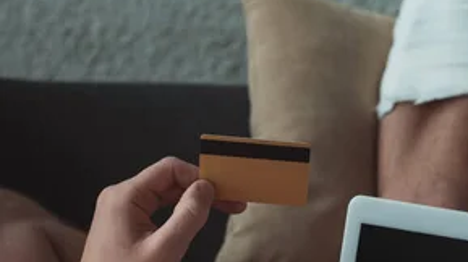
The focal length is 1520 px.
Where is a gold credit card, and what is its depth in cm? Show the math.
Pixel: (256, 169)
Opposite edges: (201, 159), (306, 180)
Span in pixels = sqrt((306 - 201)**2 + (180 - 159)**2) = 107 px
Actual span ~ 9.0 cm
Depth = focal length * actual span / span in pixels = 1520 * 9.0 / 107 = 127.9 cm
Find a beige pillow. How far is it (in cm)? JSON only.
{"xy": [344, 136], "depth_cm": 155.4}
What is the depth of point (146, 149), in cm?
159.4
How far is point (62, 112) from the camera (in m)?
1.60
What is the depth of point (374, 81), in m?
1.62
